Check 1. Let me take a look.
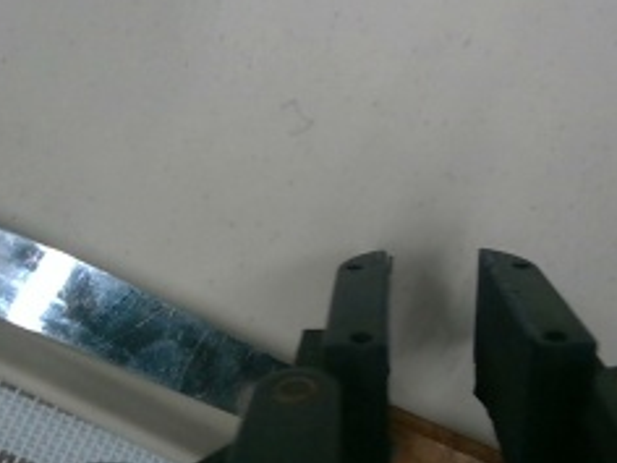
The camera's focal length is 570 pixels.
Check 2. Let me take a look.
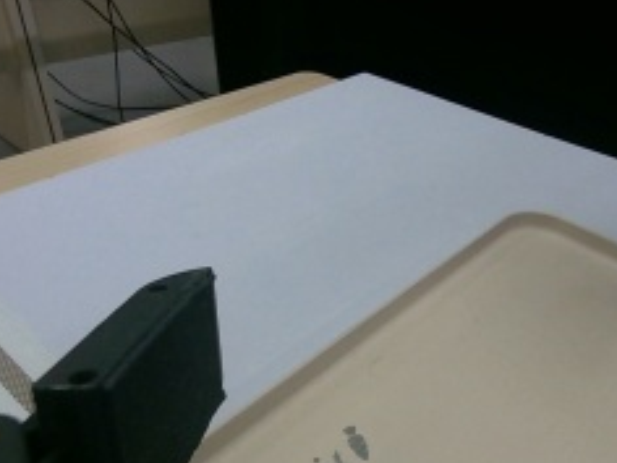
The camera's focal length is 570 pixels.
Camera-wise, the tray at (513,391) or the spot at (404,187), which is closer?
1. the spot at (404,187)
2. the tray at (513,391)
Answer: 2
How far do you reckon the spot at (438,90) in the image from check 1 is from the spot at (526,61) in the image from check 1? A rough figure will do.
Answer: 2 centimetres
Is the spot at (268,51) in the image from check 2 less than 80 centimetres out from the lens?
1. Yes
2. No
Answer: 2
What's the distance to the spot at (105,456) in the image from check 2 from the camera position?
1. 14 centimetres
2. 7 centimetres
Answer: 2
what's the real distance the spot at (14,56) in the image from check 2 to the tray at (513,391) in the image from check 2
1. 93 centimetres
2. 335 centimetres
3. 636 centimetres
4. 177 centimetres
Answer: 4
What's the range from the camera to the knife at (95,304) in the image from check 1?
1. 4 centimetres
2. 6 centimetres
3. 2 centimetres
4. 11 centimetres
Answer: 4
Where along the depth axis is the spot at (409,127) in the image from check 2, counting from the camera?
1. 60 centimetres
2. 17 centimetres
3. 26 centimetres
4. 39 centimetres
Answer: 1
